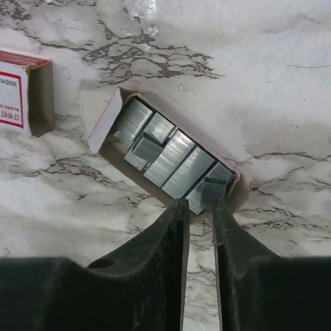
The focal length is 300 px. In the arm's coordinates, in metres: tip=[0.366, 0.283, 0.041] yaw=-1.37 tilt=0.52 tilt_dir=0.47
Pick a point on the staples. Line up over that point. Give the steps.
Staples: at (168, 155)
Where the gripper would land: (205, 190)
Gap right in the picture ≈ -0.020 m
Gap up in the picture ≈ 0.019 m
Picture right, in the arm's axes = (cos(yaw), sin(yaw)) = (cos(-1.37), sin(-1.37)) = (0.199, -0.980)
Picture up, in the arm's axes = (-sin(yaw), cos(yaw)) = (0.980, 0.199)
Move = gap right × picture right + gap up × picture up = -0.020 × (0.199, -0.980) + 0.019 × (0.980, 0.199) = (0.015, 0.023) m
Target = tip + move = (0.366, 0.283) + (0.015, 0.023) = (0.381, 0.306) m
Distance to move = √(0.015² + 0.023²) = 0.027 m
Lined up to begin with (within 0.02 m)? 0.027 ≥ 0.02, so no
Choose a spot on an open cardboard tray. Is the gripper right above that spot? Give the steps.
Open cardboard tray: at (101, 127)
Where the gripper would land: (205, 190)
Gap right in the picture ≈ -0.053 m
Gap up in the picture ≈ 0.035 m
Picture right, in the arm's axes = (cos(yaw), sin(yaw)) = (cos(-1.37), sin(-1.37)) = (0.199, -0.980)
Picture up, in the arm's axes = (-sin(yaw), cos(yaw)) = (0.980, 0.199)
Move = gap right × picture right + gap up × picture up = -0.053 × (0.199, -0.980) + 0.035 × (0.980, 0.199) = (0.024, 0.059) m
Target = tip + move = (0.366, 0.283) + (0.024, 0.059) = (0.390, 0.342) m
Distance to move = √(0.024² + 0.059²) = 0.064 m
Lined up (within 0.02 m)? 0.064 ≥ 0.02, so no
